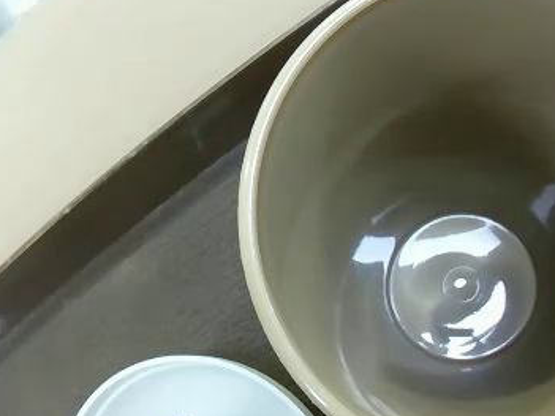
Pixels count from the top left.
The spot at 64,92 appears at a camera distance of 11 inches.
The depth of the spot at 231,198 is 10 inches.
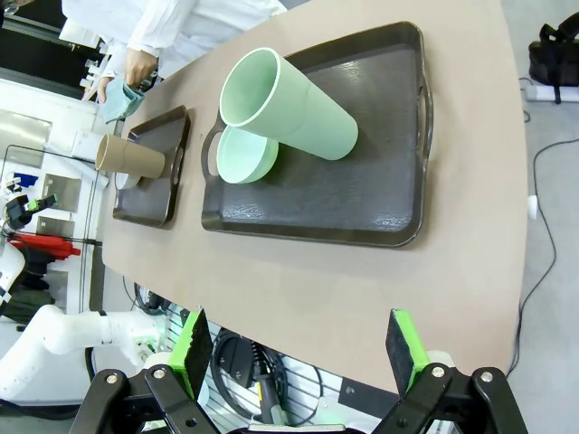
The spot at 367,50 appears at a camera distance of 16 inches.
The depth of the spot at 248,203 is 20 inches.
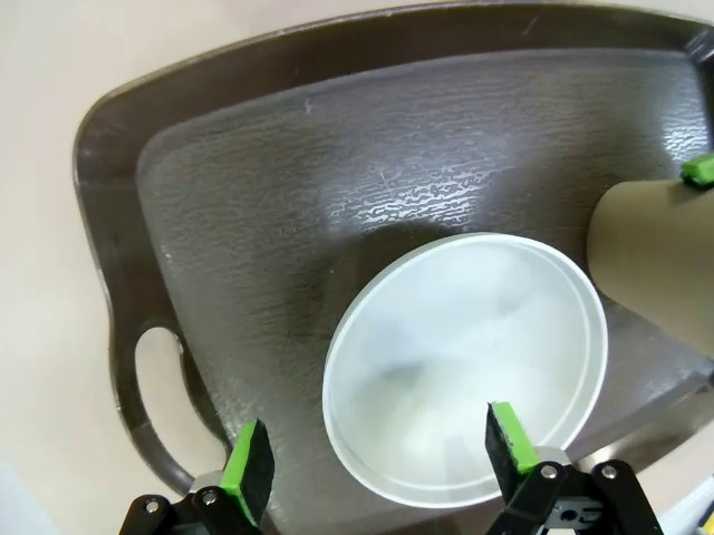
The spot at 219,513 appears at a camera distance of 3 inches.
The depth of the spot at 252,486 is 4 inches.
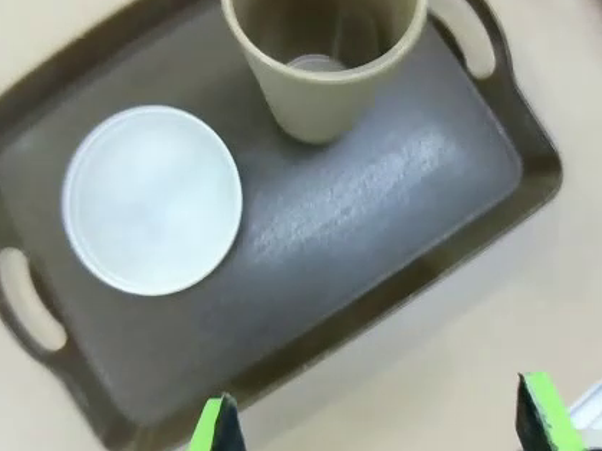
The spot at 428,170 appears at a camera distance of 15 inches.
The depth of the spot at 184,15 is 14 inches.
